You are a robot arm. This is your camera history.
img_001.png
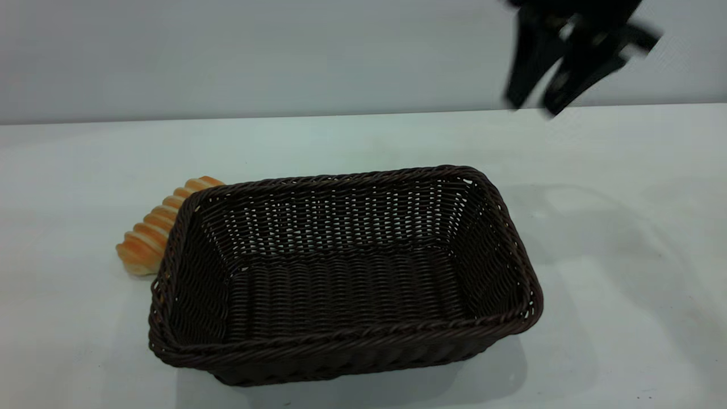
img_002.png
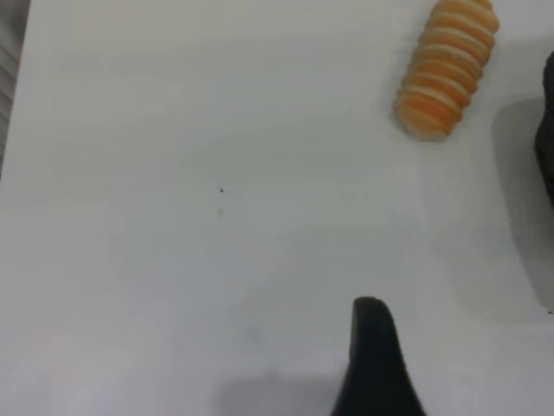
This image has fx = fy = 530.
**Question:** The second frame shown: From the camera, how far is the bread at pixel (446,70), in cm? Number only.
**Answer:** 46.3

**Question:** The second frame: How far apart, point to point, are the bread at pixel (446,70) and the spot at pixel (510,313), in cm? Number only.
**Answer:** 21.2

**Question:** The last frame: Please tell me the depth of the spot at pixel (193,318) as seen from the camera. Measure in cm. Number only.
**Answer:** 46.0

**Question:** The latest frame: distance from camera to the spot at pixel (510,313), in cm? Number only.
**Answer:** 44.0

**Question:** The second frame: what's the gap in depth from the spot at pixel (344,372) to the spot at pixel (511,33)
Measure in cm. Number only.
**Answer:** 41.9

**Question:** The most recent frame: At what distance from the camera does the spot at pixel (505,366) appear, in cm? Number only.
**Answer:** 42.9

